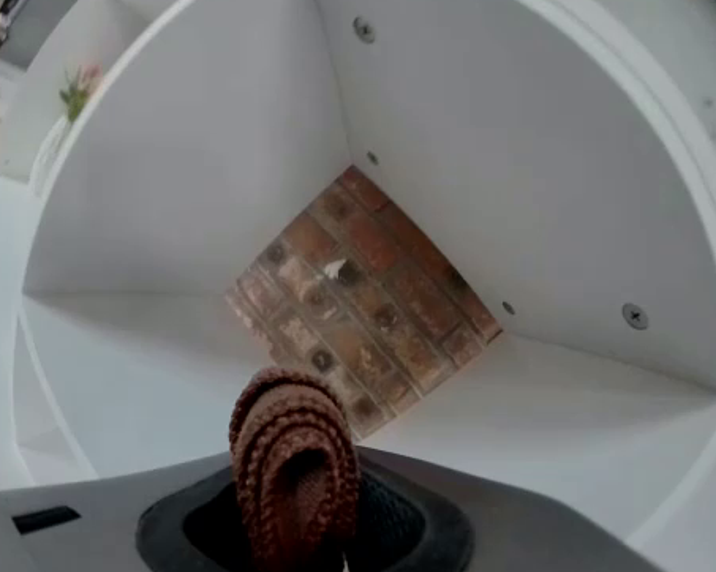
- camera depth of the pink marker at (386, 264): pink marker not visible
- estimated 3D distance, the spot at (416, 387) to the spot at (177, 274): 34.4 cm
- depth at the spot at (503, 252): 16.7 cm
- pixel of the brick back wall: (361, 305)
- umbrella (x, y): not in the image
